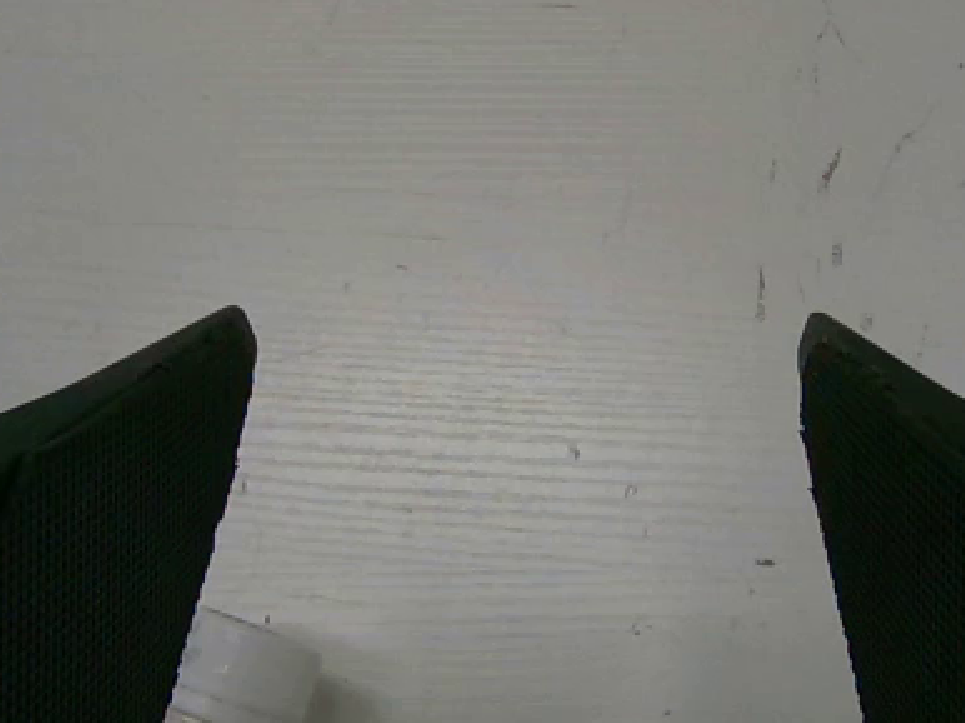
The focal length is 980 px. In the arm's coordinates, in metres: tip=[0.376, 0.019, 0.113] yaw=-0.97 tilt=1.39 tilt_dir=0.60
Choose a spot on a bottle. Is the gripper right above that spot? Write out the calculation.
Bottle: pixel (243, 694)
Spot straight below the gripper: (541, 495)
Offset right in the image ≈ -0.052 m
Offset up in the image ≈ -0.046 m
Image right, in the arm's axes = (cos(yaw), sin(yaw)) = (cos(-0.97), sin(-0.97)) = (0.565, -0.825)
Image up, in the arm's axes = (-sin(yaw), cos(yaw)) = (0.825, 0.565)
Move = offset right * image right + offset up * image up = -0.052 * (0.565, -0.825) + (-0.046) * (0.825, 0.565) = (-0.067, 0.017) m
Target = tip + move = (0.376, 0.019) + (-0.067, 0.017) = (0.309, 0.036) m
Length of the move = sqrt((-0.067)^2 + 0.017^2) = 0.069 m
Lined up (within 0.02 m)? 0.069 >= 0.02, so no
